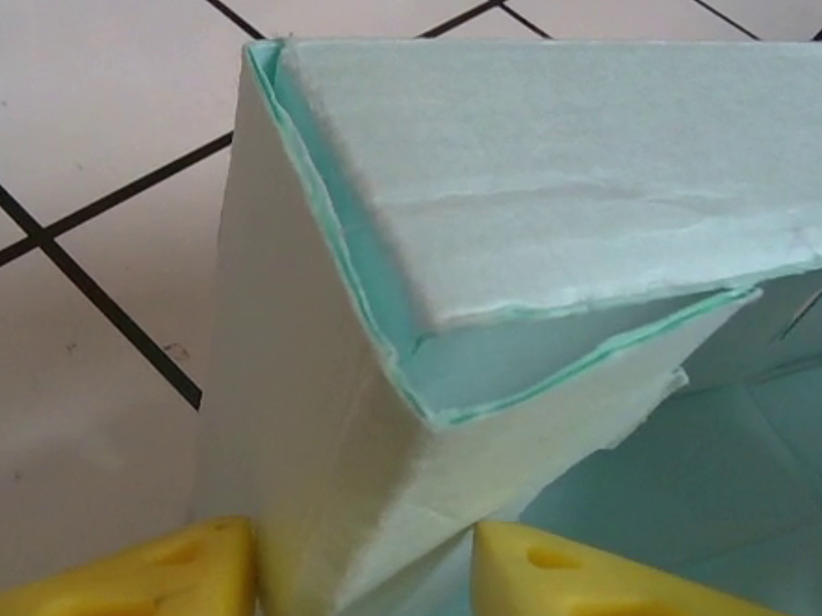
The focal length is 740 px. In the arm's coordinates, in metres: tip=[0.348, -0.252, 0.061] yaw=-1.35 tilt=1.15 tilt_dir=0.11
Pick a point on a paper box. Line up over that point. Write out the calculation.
Paper box: pixel (487, 242)
Where the gripper would land: (363, 555)
Gap right in the image ≈ -0.002 m
Gap up in the image ≈ 0.010 m
Image right, in the arm's axes = (cos(yaw), sin(yaw)) = (cos(-1.35), sin(-1.35)) = (0.219, -0.976)
Image up, in the arm's axes = (-sin(yaw), cos(yaw)) = (0.976, 0.219)
Move = gap right * image right + gap up * image up = -0.002 * (0.219, -0.976) + 0.010 * (0.976, 0.219) = (0.009, 0.004) m
New position = tip + move = (0.348, -0.252) + (0.009, 0.004) = (0.357, -0.248) m
Length of the move = sqrt(0.009^2 + 0.004^2) = 0.010 m
Lined up already (within 0.02 m)? 0.010 < 0.02, so yes
